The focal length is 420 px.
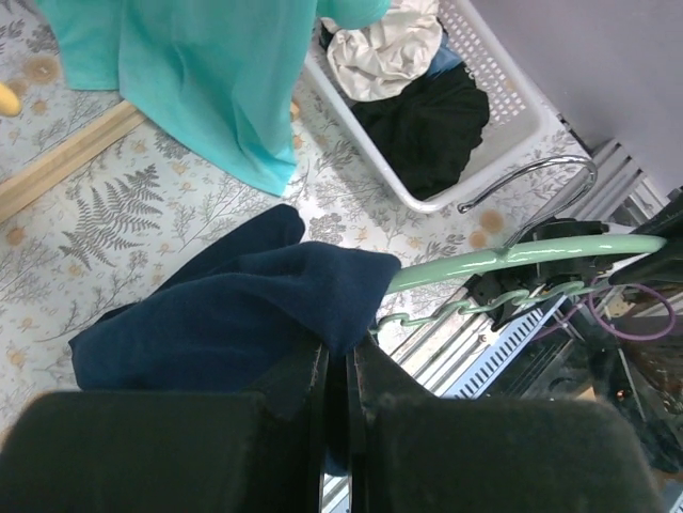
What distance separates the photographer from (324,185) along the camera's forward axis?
60.2 centimetres

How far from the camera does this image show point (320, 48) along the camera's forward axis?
24.07 inches

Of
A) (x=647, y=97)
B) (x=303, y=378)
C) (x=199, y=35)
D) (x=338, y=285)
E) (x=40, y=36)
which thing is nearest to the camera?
(x=303, y=378)

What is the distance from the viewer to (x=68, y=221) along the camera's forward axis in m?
0.52

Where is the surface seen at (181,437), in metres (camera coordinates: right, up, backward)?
(-0.013, -0.014, -0.032)

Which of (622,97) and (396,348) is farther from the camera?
(622,97)

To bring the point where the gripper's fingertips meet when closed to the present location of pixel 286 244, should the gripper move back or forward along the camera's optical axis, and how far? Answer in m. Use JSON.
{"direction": "forward", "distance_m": 0.401}

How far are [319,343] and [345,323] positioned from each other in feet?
0.04

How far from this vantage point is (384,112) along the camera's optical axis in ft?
1.87

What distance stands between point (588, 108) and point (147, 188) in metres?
0.75

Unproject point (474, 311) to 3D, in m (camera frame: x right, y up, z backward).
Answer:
(0.191, -0.072, -0.608)

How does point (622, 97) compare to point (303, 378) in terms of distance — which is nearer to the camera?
point (303, 378)

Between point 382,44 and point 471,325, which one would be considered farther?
point 471,325

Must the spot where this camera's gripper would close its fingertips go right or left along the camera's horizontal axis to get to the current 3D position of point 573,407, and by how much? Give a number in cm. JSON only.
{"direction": "right", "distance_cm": 2.3}

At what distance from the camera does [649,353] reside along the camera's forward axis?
0.92 metres

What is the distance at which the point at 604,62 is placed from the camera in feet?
2.21

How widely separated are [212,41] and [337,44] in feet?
0.65

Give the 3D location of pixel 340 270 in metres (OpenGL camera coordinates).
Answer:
(-0.001, -0.003, -0.135)

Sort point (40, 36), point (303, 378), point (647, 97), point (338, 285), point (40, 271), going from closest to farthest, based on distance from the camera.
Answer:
point (303, 378) < point (338, 285) < point (40, 271) < point (40, 36) < point (647, 97)

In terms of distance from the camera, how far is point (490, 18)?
772mm

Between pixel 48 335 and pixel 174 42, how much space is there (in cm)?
39.0

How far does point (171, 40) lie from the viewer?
0.52m

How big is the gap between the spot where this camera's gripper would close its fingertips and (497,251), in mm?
113

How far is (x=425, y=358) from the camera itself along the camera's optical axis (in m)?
0.59

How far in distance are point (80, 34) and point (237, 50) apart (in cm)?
27.2

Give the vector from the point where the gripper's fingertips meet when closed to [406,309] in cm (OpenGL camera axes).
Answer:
(9.2, -4.9, -44.5)
